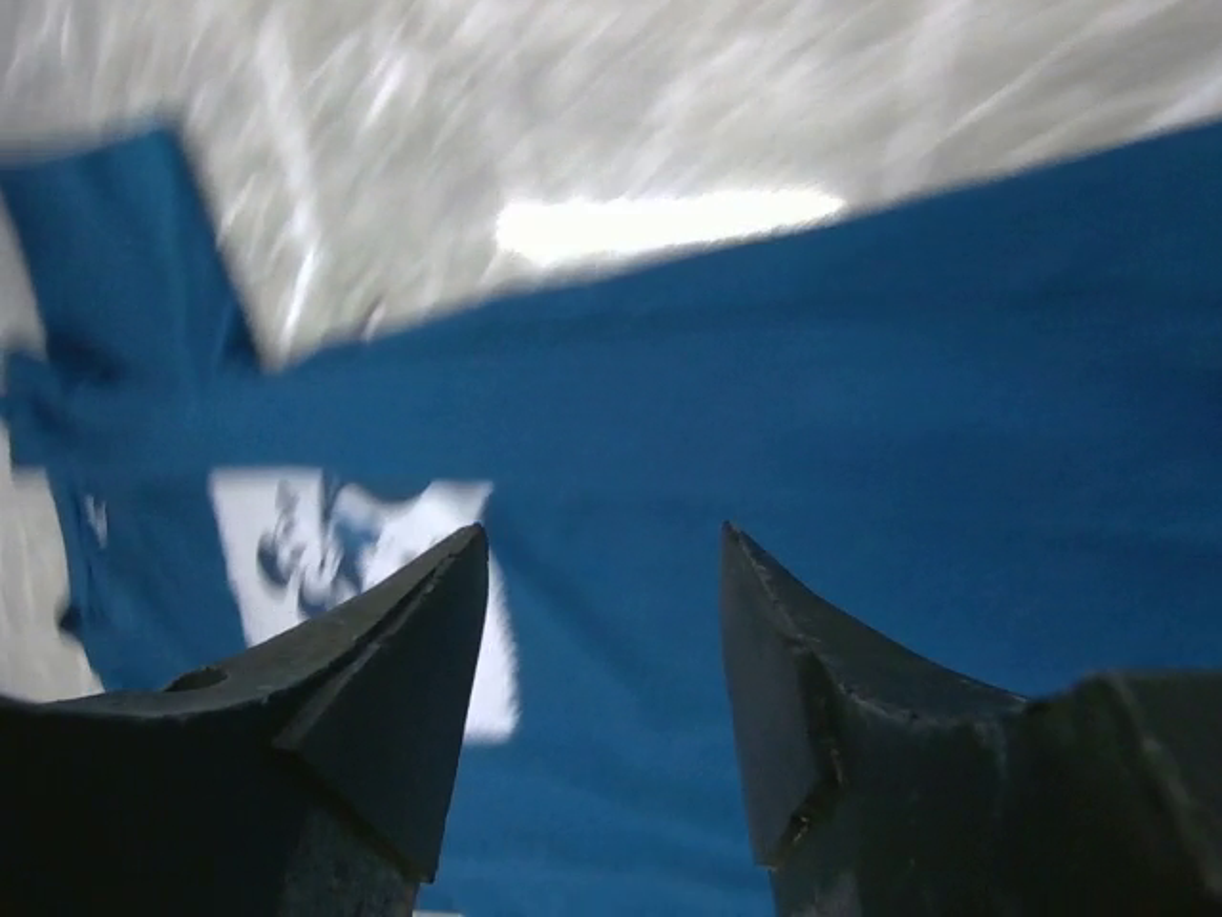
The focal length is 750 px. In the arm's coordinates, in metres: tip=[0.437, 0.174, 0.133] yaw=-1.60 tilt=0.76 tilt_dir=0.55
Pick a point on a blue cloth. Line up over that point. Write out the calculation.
Blue cloth: pixel (948, 400)
Going straight down, the gripper lands at: (778, 430)
Error right in the picture ≈ 0.052 m
Error up in the picture ≈ 0.015 m
Picture right, in the arm's axes = (cos(yaw), sin(yaw)) = (cos(-1.60), sin(-1.60)) = (-0.029, -1.000)
Picture up, in the arm's axes = (-sin(yaw), cos(yaw)) = (1.000, -0.029)
Move = error right · picture right + error up · picture up = 0.052 · (-0.029, -1.000) + 0.015 · (1.000, -0.029) = (0.013, -0.052) m
Target = tip + move = (0.437, 0.174) + (0.013, -0.052) = (0.450, 0.122) m
Distance to move = √(0.013² + (-0.052)²) = 0.054 m
Lined up to begin with (within 0.02 m)? 0.054 ≥ 0.02, so no
